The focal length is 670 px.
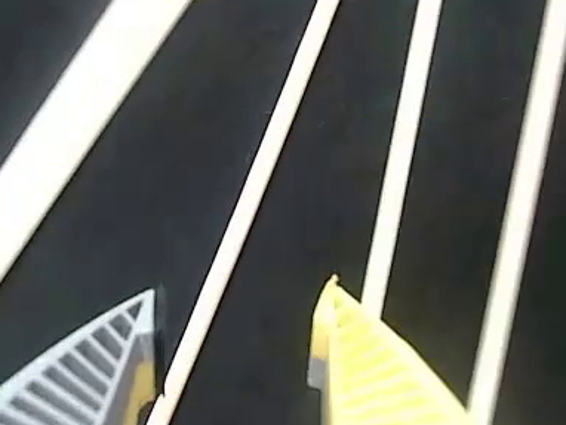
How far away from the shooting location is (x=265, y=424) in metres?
0.184

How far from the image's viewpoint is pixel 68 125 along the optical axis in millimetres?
178

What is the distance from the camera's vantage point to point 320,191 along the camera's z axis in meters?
0.184

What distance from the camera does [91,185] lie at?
0.586 ft

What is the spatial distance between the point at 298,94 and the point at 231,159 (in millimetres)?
25

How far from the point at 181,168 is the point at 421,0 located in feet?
0.254

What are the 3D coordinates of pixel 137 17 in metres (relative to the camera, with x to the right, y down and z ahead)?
(-0.039, -0.053, 0.178)

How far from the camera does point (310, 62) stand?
0.599 feet

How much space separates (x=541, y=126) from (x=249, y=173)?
0.078m

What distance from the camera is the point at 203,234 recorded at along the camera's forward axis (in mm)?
181

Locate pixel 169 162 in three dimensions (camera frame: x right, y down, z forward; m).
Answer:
(-0.031, -0.014, 0.180)

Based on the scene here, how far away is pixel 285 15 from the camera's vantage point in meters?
0.181

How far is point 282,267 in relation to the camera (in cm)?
18.3

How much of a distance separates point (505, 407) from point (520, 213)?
5.2cm

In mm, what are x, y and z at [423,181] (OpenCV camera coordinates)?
(37, -8, 186)

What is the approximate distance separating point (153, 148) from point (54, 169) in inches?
1.10

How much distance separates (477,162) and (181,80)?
8.2cm

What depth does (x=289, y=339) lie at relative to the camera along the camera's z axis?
0.603ft
